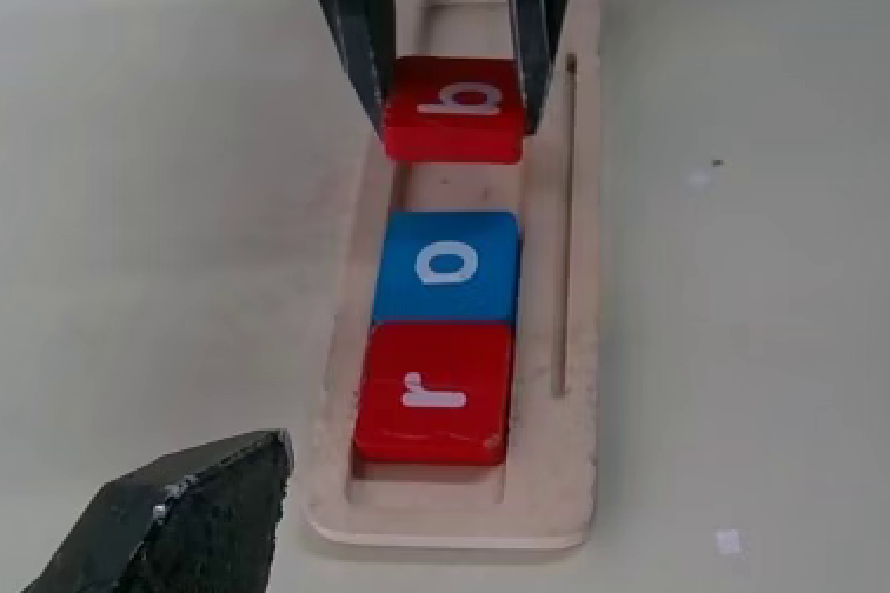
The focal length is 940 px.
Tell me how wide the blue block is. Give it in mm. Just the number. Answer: 30
